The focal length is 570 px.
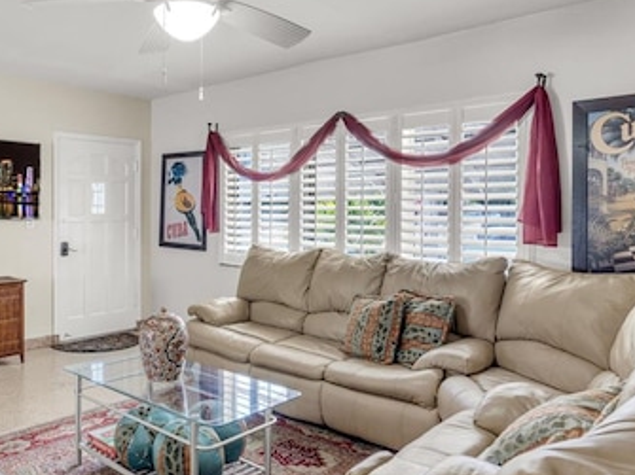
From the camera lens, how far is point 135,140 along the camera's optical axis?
6227 mm

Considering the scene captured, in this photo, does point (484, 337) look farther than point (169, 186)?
No

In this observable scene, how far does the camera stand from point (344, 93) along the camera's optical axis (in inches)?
190

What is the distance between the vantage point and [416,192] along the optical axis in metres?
4.50

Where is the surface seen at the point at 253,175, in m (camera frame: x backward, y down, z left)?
(-5.31, -0.59, 0.62)

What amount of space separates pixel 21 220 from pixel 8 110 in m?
1.06

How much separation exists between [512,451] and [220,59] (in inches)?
151

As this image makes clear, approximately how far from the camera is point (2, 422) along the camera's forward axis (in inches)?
138

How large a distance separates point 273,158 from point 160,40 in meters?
2.35

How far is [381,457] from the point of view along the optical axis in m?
2.19

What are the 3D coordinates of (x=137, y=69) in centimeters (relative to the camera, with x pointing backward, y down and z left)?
(-495, -152, 163)

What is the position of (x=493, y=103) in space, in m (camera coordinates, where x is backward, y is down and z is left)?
(-4.16, -0.93, -1.18)

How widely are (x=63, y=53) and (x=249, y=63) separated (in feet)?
5.10

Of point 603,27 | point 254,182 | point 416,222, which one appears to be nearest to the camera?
point 603,27

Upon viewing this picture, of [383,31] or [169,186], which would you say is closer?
[383,31]

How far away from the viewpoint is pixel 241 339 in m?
4.14

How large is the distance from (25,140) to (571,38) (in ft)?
15.1

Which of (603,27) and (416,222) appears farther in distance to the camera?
(416,222)

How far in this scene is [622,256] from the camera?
3.72 meters

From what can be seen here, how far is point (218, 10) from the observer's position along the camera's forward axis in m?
2.50

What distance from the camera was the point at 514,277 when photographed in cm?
386

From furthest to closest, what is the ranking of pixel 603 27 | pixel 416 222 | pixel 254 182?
1. pixel 254 182
2. pixel 416 222
3. pixel 603 27

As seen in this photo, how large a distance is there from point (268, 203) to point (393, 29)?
195cm
